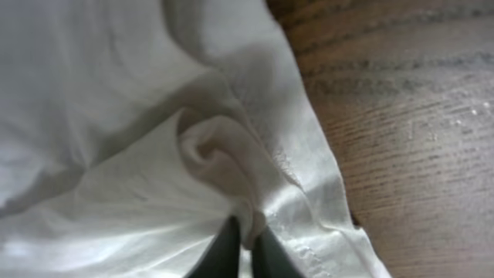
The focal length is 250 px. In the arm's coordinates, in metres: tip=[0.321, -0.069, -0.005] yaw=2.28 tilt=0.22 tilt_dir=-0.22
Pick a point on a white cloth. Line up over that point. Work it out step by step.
White cloth: pixel (162, 137)
Going straight down, the gripper lands at: (245, 223)
Gap right in the image ≈ -0.028 m
Gap up in the image ≈ 0.037 m
Image right, in the arm's axes = (cos(yaw), sin(yaw)) = (cos(2.28), sin(2.28)) = (-0.651, 0.759)
Image up, in the arm's axes = (-sin(yaw), cos(yaw)) = (-0.759, -0.651)
Move = gap right × image right + gap up × image up = -0.028 × (-0.651, 0.759) + 0.037 × (-0.759, -0.651) = (-0.010, -0.045) m
New position = tip + move = (0.321, -0.069) + (-0.010, -0.045) = (0.311, -0.114) m
Distance to move = √((-0.010)² + (-0.045)²) = 0.046 m
Lined up before the move (within 0.02 m)? 0.046 ≥ 0.02, so no
